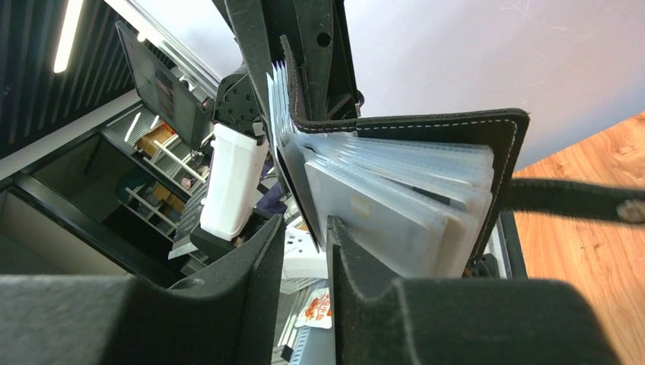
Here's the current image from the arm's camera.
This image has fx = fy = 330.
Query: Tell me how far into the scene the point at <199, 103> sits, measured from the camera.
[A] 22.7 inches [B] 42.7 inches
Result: A
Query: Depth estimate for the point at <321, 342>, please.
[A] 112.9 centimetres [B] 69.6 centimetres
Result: B
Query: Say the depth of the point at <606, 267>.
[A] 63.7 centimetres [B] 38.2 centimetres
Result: B
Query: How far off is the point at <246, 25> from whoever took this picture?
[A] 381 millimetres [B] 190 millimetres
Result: B
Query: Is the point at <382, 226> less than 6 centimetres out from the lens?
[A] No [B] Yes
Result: A
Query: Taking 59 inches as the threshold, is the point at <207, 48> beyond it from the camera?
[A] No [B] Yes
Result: A
